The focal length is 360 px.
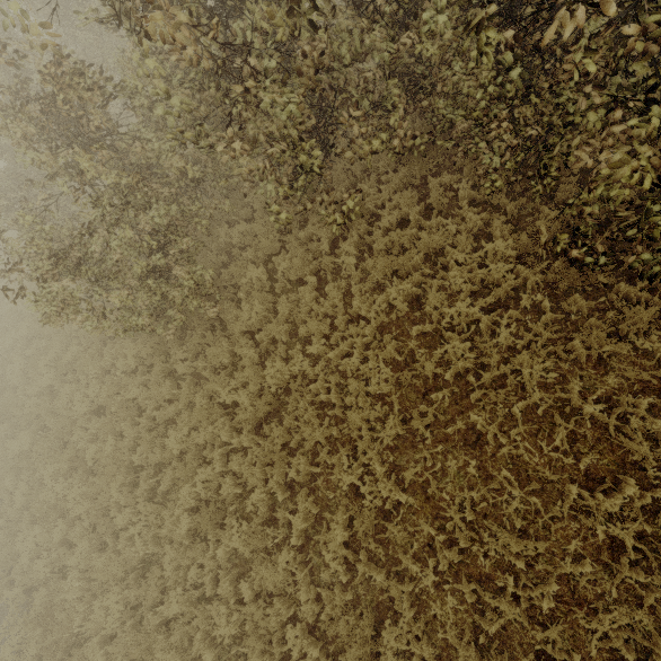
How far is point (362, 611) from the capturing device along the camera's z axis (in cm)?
595

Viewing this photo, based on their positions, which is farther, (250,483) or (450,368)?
(250,483)

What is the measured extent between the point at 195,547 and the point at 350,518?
3.30 metres

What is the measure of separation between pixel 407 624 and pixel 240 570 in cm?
326

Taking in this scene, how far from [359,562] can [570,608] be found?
295 centimetres

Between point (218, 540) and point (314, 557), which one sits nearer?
point (314, 557)

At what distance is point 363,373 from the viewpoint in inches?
279

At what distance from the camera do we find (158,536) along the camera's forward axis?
813 centimetres

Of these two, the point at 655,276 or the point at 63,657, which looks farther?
the point at 63,657

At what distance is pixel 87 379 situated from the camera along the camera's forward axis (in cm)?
1069

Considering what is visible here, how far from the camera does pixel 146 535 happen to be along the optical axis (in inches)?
317

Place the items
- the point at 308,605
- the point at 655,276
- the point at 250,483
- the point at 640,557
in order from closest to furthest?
the point at 655,276, the point at 640,557, the point at 308,605, the point at 250,483

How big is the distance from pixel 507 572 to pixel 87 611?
351 inches

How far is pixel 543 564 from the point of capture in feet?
16.4

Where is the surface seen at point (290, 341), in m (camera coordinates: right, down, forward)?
(-0.91, 0.23, 8.18)

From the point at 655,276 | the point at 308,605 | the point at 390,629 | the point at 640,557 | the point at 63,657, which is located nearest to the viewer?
the point at 655,276

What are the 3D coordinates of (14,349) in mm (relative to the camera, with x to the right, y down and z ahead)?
(-11966, 684, 13469)

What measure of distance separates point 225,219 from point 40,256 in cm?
443

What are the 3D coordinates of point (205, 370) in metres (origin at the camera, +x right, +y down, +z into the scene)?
(-3.13, 0.99, 9.03)

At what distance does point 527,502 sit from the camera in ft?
17.9

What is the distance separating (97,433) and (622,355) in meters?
11.9

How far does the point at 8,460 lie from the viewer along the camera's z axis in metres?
10.6

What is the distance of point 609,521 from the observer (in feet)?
16.4
